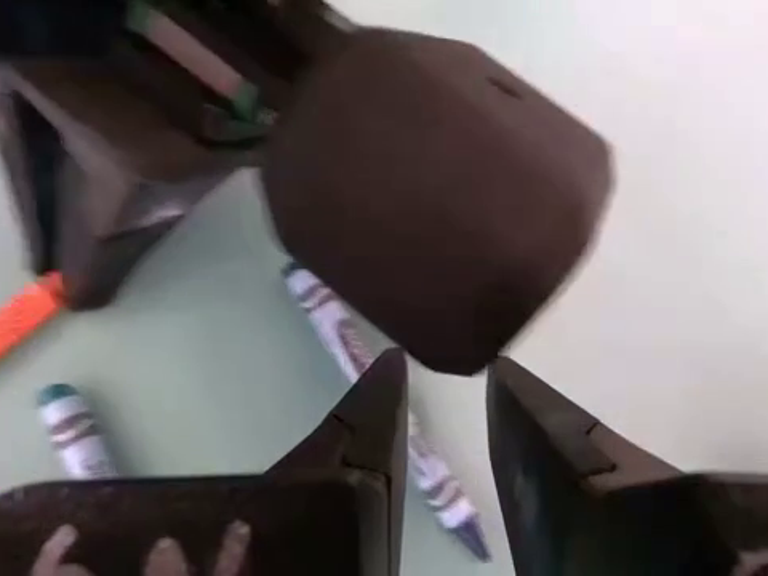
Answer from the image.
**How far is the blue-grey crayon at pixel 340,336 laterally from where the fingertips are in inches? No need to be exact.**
Left 1 inch

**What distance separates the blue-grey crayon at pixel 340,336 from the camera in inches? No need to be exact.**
6 inches

